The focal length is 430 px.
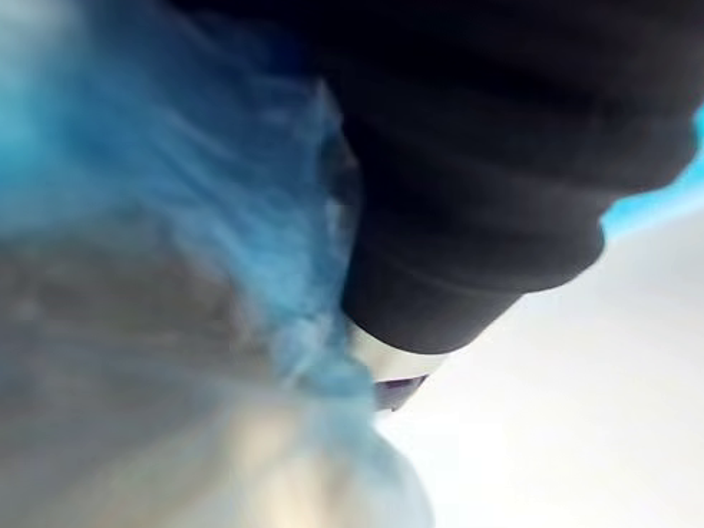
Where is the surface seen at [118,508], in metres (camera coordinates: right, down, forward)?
(-0.041, 0.043, 0.073)

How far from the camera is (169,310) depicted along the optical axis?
82mm

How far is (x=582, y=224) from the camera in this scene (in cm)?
8.9

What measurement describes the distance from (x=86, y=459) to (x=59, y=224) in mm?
42

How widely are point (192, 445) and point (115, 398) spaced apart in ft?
0.056

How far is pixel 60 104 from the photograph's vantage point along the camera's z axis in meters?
0.077

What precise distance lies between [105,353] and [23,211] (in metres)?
0.030

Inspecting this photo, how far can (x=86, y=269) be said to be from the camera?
78mm

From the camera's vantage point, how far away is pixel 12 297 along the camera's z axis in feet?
0.240

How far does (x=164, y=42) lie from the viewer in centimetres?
8.2

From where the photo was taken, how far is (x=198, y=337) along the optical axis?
0.084m

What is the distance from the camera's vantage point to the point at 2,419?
0.224ft

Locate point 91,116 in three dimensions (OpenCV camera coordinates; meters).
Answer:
(-0.049, -0.028, 0.079)

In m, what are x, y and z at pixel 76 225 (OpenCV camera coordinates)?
(-0.052, -0.007, 0.078)

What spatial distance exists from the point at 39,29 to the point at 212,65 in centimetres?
3.1

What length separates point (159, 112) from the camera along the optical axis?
8.2cm
